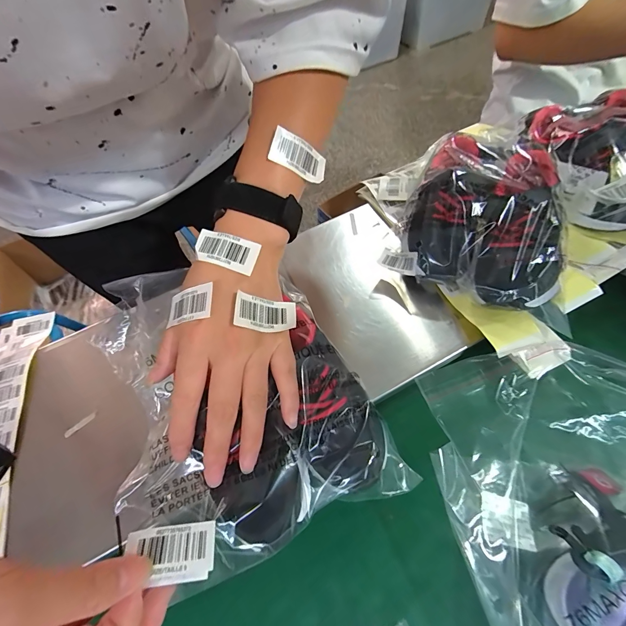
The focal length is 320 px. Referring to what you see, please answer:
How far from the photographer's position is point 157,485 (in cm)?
21.7

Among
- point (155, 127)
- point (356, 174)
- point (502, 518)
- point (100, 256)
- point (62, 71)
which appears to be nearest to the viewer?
point (62, 71)

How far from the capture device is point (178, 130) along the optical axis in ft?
1.155

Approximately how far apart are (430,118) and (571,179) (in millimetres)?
1632

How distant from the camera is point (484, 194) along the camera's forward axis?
323 millimetres

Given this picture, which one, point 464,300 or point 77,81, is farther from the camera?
point 464,300

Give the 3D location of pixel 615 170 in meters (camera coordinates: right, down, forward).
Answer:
(0.319, -0.150, 0.340)

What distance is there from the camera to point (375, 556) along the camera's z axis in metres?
0.262

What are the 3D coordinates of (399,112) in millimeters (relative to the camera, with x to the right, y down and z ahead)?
(486, -1130, 1816)

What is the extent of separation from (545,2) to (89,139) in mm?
557

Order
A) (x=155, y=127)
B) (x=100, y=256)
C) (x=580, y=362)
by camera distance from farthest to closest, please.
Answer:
(x=100, y=256) → (x=155, y=127) → (x=580, y=362)

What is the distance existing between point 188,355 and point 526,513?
0.297m

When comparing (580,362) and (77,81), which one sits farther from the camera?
(580,362)

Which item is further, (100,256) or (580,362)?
(100,256)

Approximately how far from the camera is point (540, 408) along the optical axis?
0.280 meters

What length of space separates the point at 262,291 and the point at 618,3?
1.853 ft

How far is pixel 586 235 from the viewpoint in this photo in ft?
1.259

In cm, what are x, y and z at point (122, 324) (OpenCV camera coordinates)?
(-20.3, 1.2, 34.5)

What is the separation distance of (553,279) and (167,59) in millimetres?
372

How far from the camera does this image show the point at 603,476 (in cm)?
25.7

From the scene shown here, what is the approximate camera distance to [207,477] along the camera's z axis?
22.0 centimetres

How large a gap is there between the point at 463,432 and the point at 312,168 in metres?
0.246

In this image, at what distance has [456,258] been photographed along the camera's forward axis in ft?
1.088
